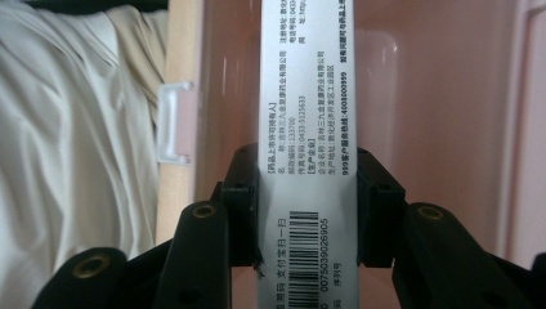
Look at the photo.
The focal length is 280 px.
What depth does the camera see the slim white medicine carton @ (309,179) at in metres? 0.083
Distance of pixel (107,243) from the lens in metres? 0.266
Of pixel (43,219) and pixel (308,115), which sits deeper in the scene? pixel (43,219)
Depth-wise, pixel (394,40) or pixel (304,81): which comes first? pixel (304,81)
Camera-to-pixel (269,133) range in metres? 0.084
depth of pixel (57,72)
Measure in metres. 0.249
